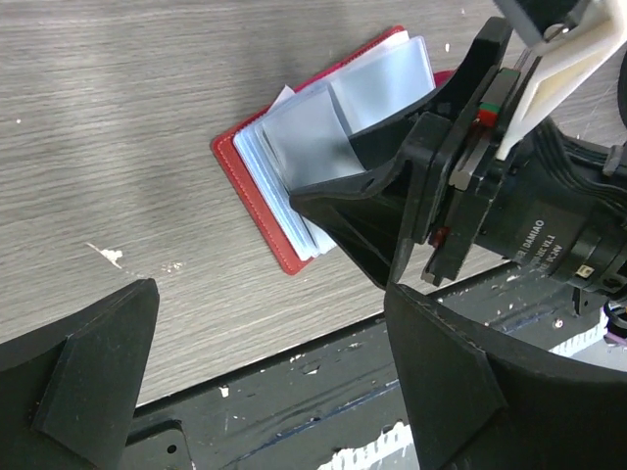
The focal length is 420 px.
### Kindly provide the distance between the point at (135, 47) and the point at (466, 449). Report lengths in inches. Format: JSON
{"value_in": 9.1}

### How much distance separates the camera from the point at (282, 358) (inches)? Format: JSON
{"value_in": 11.9}

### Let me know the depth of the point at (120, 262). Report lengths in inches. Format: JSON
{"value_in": 9.2}

